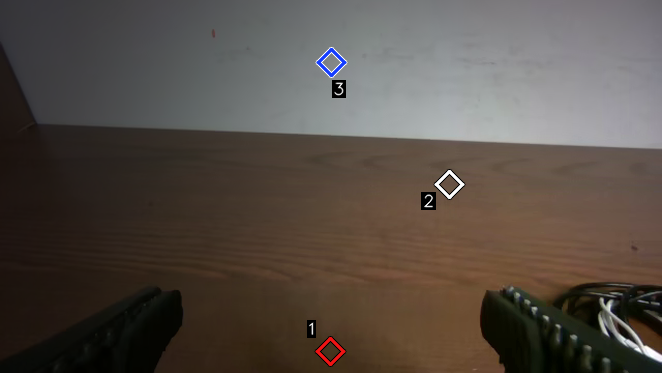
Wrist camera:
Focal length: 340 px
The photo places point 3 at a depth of 21.9 in.
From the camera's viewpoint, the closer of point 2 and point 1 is point 1.
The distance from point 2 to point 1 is 12.2 in.
